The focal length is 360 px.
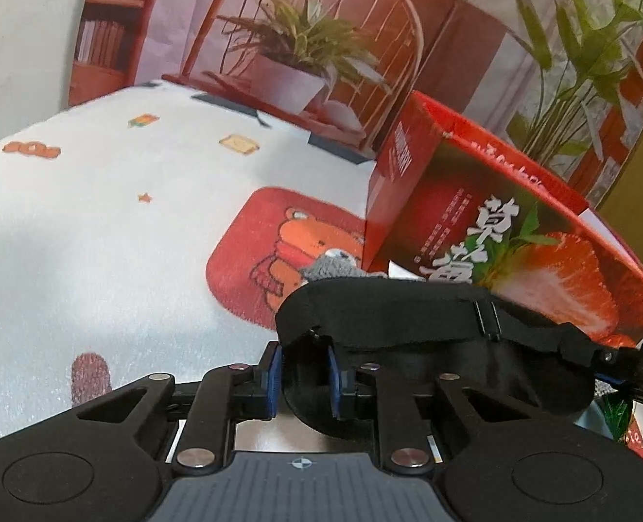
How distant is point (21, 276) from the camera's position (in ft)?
0.49

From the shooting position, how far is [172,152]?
31.3 cm

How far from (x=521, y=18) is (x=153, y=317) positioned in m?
0.71

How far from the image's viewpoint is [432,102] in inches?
14.84

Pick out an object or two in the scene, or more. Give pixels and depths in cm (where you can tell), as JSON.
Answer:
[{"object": "white tablecloth", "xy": [66, 253], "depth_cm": 17.7}, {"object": "buckle", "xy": [487, 313]}, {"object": "strawberry box", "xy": [504, 228], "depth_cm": 22.1}]

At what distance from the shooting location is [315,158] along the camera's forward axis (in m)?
0.43

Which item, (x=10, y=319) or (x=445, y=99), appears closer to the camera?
(x=10, y=319)

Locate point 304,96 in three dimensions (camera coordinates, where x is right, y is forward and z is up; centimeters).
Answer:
(-2.8, 61.8, 30.2)

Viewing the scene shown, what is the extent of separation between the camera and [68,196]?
0.21m

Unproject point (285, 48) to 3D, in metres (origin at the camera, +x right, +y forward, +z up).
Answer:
(-0.061, 0.569, 0.381)

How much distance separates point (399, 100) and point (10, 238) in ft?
2.02

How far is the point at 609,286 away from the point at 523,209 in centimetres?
11.7

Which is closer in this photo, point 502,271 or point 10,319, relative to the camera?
point 10,319

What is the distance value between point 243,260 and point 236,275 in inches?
0.62

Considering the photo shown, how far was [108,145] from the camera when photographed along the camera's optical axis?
280 millimetres

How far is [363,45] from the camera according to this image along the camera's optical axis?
55.0 cm

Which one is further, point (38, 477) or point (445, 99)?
point (445, 99)

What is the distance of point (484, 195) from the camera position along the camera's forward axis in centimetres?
21.3
